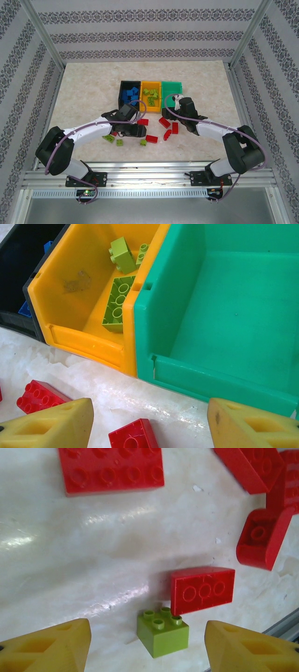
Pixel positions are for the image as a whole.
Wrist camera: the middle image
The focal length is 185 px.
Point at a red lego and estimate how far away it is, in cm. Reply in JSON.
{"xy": [135, 436], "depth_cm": 14.7}
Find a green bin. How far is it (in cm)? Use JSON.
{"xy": [233, 312], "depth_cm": 17.8}
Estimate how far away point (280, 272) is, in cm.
18.0
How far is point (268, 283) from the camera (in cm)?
17.9
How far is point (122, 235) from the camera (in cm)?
24.5
